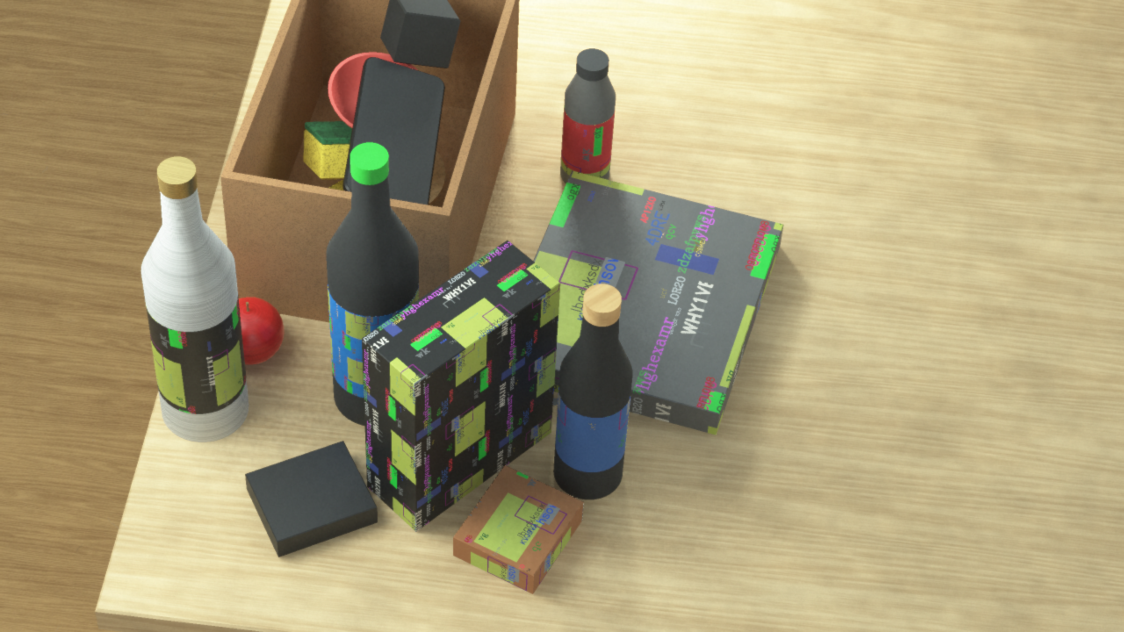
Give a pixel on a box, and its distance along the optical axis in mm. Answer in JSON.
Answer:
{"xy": [665, 287], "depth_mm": 2134}

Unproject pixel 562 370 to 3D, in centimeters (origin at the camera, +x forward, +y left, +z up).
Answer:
(192.4, 0.0, -4.5)

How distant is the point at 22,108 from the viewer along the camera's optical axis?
3.260 metres

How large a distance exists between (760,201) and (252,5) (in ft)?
4.490

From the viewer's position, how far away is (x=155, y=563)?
6.419ft

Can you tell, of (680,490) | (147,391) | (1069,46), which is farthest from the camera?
(147,391)

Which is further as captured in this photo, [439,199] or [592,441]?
[439,199]

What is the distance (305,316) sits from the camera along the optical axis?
2132mm

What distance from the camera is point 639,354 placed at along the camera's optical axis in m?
2.082

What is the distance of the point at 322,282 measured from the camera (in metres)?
2.090

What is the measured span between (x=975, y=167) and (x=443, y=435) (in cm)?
66.8

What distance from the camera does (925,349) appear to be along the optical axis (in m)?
2.140

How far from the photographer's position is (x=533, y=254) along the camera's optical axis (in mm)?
2195

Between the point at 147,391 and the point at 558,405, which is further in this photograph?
the point at 147,391

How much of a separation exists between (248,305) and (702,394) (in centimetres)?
40.4

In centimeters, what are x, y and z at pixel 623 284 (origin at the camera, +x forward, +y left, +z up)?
(213.4, -5.5, 2.8)

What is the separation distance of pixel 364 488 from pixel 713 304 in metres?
0.368

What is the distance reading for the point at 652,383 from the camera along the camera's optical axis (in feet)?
6.764
